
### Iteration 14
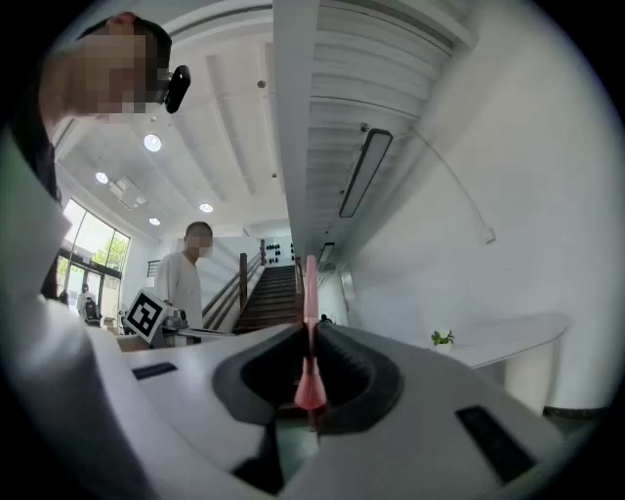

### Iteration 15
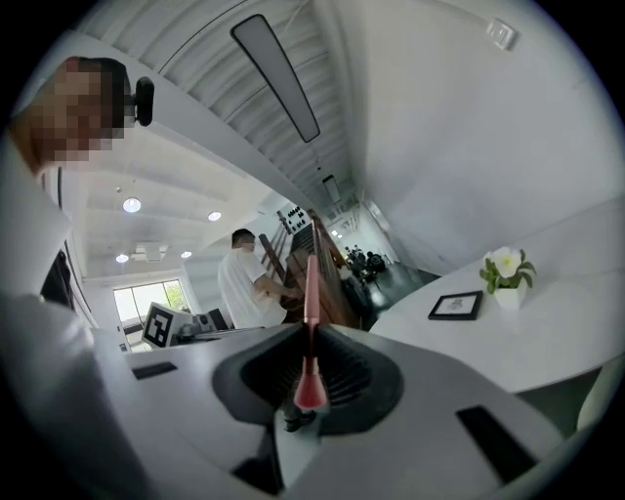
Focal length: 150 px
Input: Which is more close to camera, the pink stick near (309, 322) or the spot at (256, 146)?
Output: pink stick near (309, 322)
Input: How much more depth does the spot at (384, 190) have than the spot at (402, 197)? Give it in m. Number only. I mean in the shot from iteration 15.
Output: 0.4
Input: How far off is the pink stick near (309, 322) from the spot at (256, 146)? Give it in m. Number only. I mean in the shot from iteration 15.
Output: 2.0
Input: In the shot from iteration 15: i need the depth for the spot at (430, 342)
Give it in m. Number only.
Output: 0.3
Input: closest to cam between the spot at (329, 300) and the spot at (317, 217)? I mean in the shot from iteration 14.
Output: spot at (317, 217)
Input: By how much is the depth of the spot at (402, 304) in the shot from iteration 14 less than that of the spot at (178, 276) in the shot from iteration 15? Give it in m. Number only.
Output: 3.5
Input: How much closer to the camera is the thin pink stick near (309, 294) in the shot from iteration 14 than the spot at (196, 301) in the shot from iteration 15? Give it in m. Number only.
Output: 1.4
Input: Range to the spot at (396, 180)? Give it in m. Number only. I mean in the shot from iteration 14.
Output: 1.6
